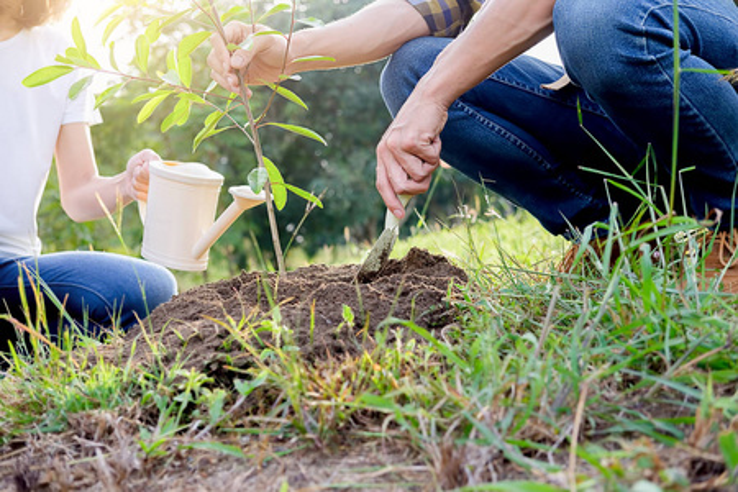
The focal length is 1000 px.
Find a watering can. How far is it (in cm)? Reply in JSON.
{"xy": [187, 214], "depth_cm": 195.3}
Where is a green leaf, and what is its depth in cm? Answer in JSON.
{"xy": [299, 132], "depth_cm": 171.9}
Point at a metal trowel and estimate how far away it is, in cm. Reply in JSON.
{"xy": [381, 246], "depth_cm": 176.5}
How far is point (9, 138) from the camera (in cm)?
220.6
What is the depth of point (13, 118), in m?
2.22
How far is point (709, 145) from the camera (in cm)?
172.8
